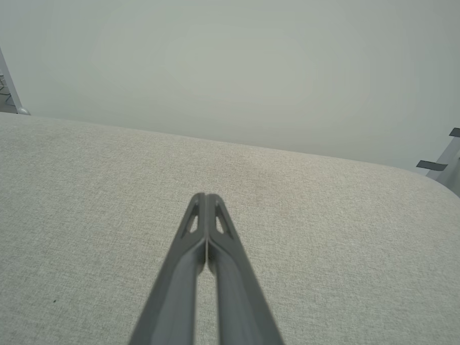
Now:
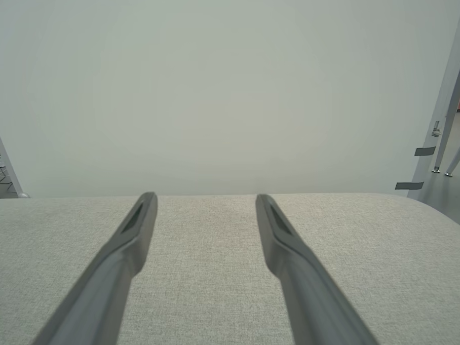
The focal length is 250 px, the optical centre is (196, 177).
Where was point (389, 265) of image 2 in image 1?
[408, 250]
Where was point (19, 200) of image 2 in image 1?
[18, 116]
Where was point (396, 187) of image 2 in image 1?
[418, 165]
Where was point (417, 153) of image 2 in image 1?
[452, 133]
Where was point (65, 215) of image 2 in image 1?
[68, 141]
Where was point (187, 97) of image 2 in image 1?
[217, 22]
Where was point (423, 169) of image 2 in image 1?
[452, 151]
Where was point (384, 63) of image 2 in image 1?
[455, 22]
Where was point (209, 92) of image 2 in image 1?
[244, 21]
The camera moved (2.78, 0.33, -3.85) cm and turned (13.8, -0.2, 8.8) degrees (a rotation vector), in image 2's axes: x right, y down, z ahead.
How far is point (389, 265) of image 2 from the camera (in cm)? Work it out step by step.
Same point in image 1: (408, 250)
Lens distortion: too large to triangulate
Estimated depth: about 29.3 cm
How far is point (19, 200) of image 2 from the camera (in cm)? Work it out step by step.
Same point in image 1: (18, 116)
Lens distortion: small
With the camera's turn undone = (18, 116) rotated by (-13.8, 0.2, -8.8) degrees = (20, 204)
Disparity in y = 204 - 200 = 4 px, too small to triangulate
Estimated depth: about 55.2 cm
